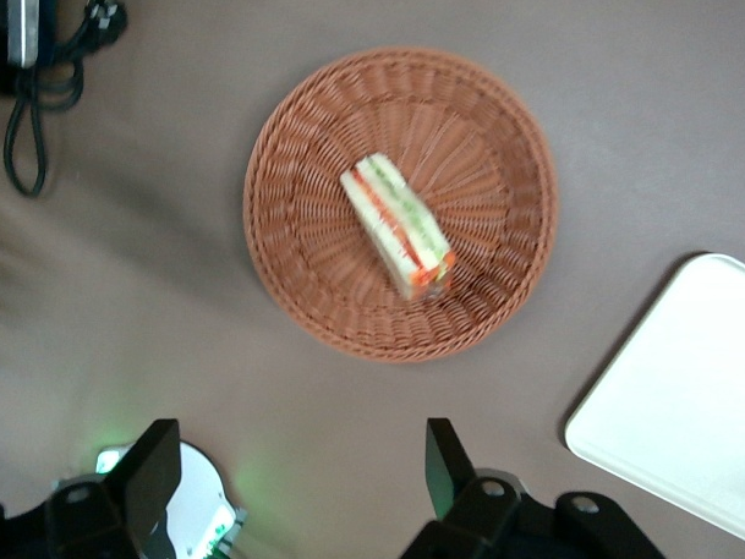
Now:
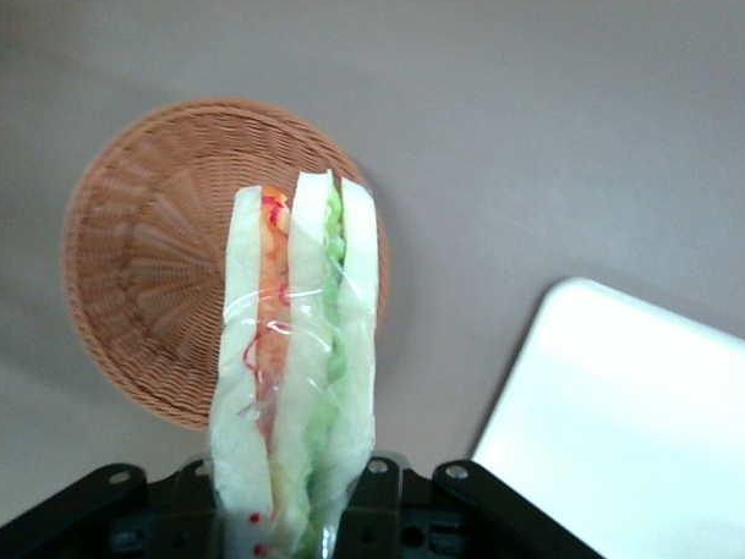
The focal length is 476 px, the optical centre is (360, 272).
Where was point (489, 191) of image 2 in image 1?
[648, 162]
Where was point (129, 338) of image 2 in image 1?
[293, 268]
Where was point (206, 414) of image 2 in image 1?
[364, 342]
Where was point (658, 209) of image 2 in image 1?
out of view
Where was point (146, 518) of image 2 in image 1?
on the gripper
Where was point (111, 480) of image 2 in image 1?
on the gripper
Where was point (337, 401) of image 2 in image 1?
moved
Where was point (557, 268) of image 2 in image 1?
[696, 240]
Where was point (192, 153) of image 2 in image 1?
[369, 97]
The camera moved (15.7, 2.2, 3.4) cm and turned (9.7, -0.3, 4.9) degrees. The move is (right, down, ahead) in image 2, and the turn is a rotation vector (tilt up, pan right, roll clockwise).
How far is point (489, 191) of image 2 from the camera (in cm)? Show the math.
Same point in image 1: (648, 162)
Lens distortion: small
Without the rotation = (648, 162) rotated by (-9.7, 0.3, -4.9) degrees = (636, 221)
Disparity in x = 636 − 489 = 147 px
Pixels from centre = 636 − 360 = 276 px
Depth = (focal length × move right − pixels from centre × move ahead) ÷ disparity = (476 × 15.7 − 276 × 3.4) ÷ 147 = (7473.2 − 938.4) ÷ 147 = 6534.8 ÷ 147 = 44.5 cm
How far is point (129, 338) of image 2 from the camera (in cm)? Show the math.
Same point in image 1: (293, 268)
Lens distortion: small
Without the rotation = (293, 268) rotated by (-9.7, 0.3, -4.9) degrees = (298, 355)
Disparity in x = 298 − 129 = 169 px
Pixels from centre = 298 − 360 = -62 px
Depth = (focal length × move right − pixels from centre × move ahead) ÷ disparity = (476 × 15.7 − (-62) × 3.4) ÷ 169 = (7473.2 − (-210.8)) ÷ 169 = 7684 ÷ 169 = 45.5 cm
